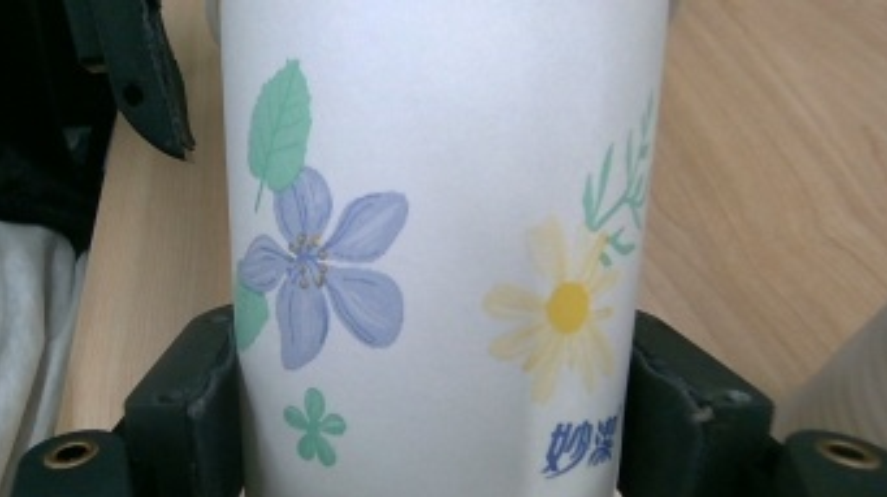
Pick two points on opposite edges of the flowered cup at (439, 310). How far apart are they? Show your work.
Real size: about 5.0 cm
Edges: (238, 310), (633, 310)
Apparent size = 633 - 238 = 395 px
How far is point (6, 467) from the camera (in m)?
0.19
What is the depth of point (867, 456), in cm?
6.2
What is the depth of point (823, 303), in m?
0.20
